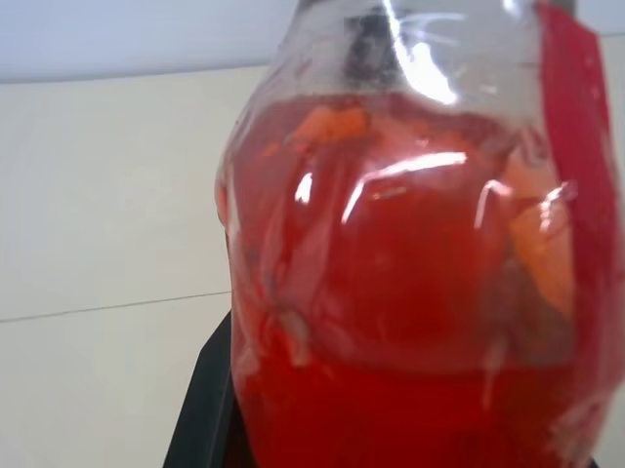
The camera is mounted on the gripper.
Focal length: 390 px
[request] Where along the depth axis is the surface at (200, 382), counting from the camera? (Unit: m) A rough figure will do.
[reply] About 0.07 m
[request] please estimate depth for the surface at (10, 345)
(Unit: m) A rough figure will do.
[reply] About 0.19 m
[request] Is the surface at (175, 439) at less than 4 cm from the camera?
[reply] No
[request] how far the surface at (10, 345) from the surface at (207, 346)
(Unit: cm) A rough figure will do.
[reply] About 17 cm
